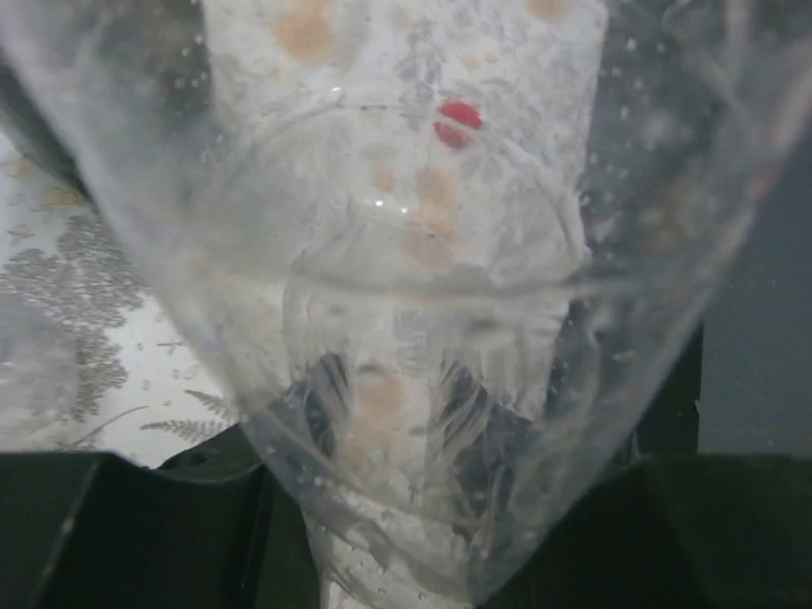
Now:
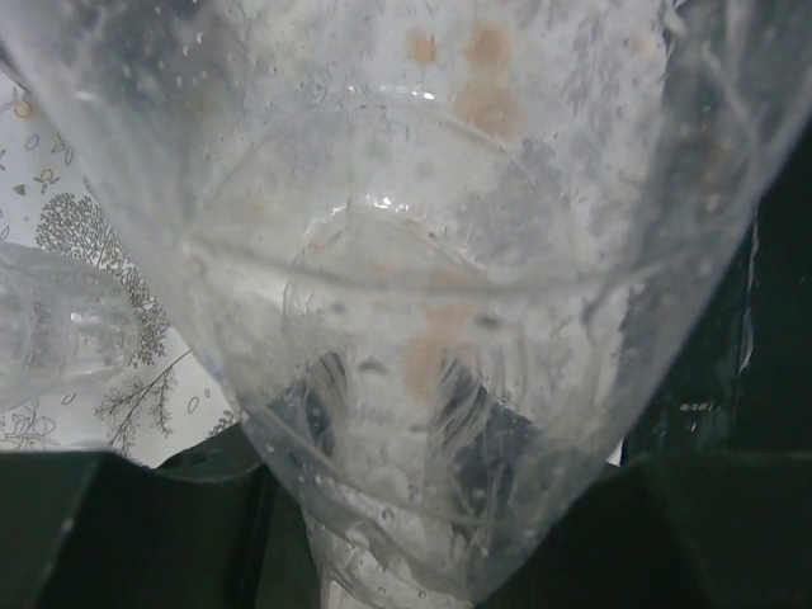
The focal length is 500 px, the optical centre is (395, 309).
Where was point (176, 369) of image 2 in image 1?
[108, 429]
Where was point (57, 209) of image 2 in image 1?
[23, 262]
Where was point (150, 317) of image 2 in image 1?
[91, 376]
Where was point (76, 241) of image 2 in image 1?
[35, 294]
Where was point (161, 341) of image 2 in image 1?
[99, 399]
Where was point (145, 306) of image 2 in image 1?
[88, 365]
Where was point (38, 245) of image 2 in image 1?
out of view
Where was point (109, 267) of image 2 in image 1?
[62, 322]
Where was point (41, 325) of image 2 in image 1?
out of view
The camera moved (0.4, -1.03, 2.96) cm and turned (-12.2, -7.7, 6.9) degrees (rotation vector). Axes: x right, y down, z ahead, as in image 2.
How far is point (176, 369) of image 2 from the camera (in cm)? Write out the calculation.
Match in image 1: (108, 429)
Lens distortion: small
With the camera's turn undone = (108, 429) rotated by (12.2, 7.7, -6.9) degrees = (207, 343)
Shift in x = 207 - 176 = 31 px
Pixels from centre = 207 - 395 = -188 px
Depth = (focal length * move right - pixels from centre * move ahead) / shift = (500 * 0.4 - (-188) * 2.96) / 31 = (200 - (-556.48)) / 31 = 756.48 / 31 = 24.4 cm
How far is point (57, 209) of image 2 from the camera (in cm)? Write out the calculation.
Match in image 1: (23, 262)
Lens distortion: small
With the camera's turn undone = (23, 262) rotated by (12.2, 7.7, -6.9) degrees = (100, 200)
Shift in x = 100 - 57 = 43 px
Pixels from centre = 100 - 395 = -295 px
Depth = (focal length * move right - pixels from centre * move ahead) / shift = (500 * 0.4 - (-295) * 2.96) / 43 = (200 - (-873.2)) / 43 = 1073.2 / 43 = 25.0 cm
